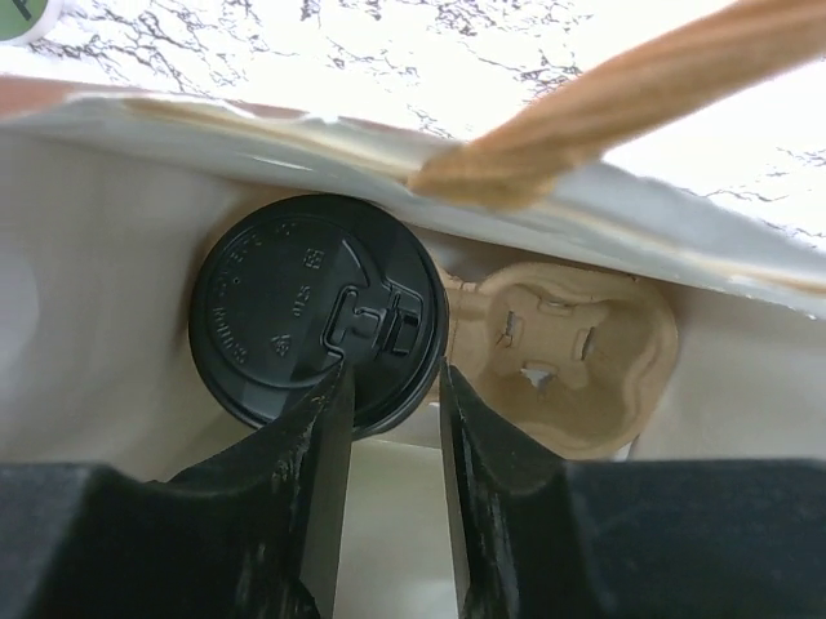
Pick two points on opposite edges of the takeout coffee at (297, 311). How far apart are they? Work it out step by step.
Real span ≈ 8.8 cm
Opposite edges: (192, 299), (445, 329)
Span in the image = sqrt((445 - 192)^2 + (329 - 299)^2) = 255 px
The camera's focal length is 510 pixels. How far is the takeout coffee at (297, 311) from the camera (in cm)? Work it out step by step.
Distance = focal length * real span / span in the image = 510 * 8.8 / 255 = 17.6 cm
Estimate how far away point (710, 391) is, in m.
0.224
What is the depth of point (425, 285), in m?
0.174
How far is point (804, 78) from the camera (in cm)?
29.0
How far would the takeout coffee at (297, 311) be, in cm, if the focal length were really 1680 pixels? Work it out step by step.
Distance = focal length * real span / span in the image = 1680 * 8.8 / 255 = 58.0 cm
